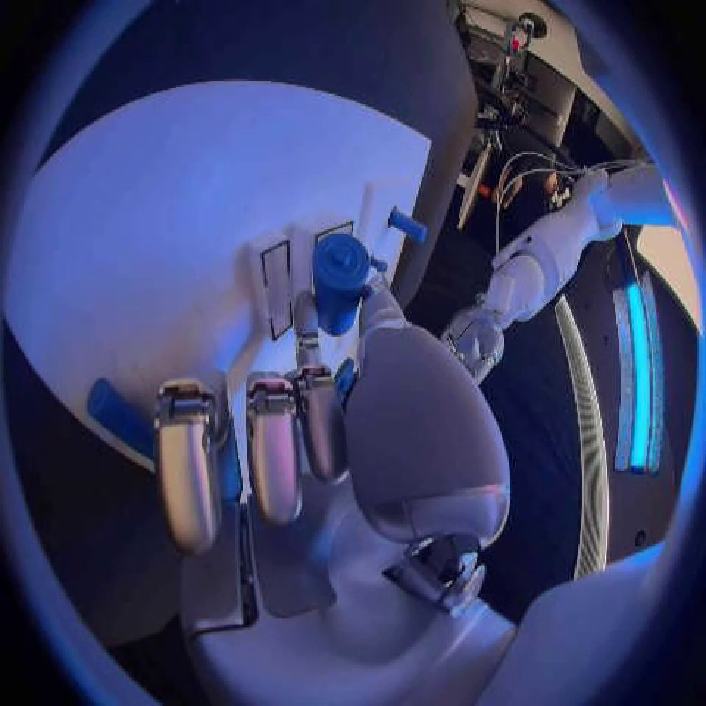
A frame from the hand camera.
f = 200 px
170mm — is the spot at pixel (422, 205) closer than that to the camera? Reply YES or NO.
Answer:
NO
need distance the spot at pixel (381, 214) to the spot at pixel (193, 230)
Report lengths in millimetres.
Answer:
184mm
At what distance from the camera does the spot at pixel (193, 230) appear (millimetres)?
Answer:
66mm
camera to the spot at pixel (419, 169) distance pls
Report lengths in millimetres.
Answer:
225mm
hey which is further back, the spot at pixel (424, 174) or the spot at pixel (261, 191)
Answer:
the spot at pixel (424, 174)
